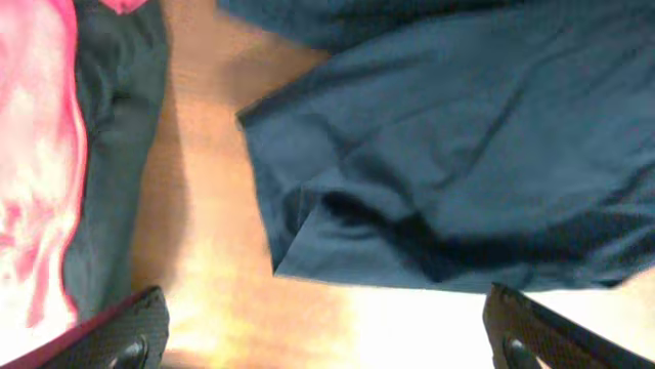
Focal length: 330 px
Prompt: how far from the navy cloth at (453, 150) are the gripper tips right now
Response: It's 27.4cm.

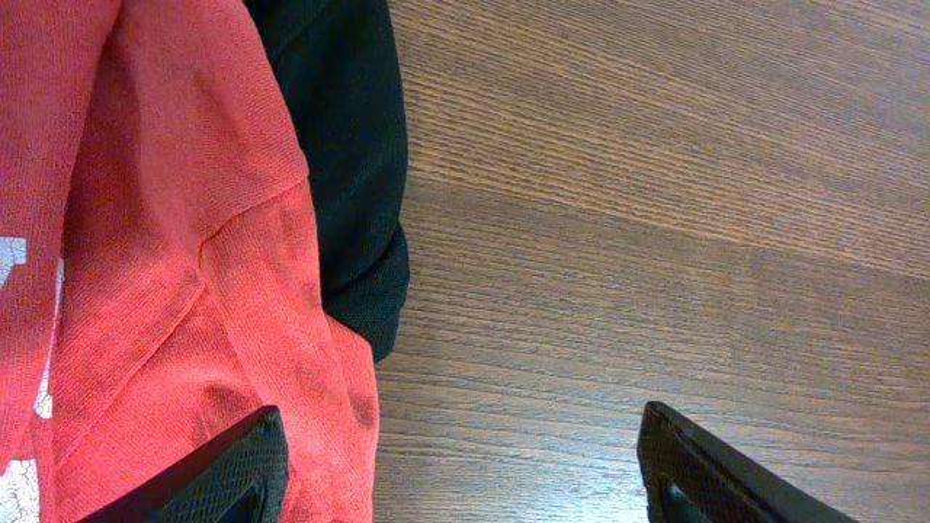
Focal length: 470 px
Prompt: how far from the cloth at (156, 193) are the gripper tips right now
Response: It's 10.0cm.

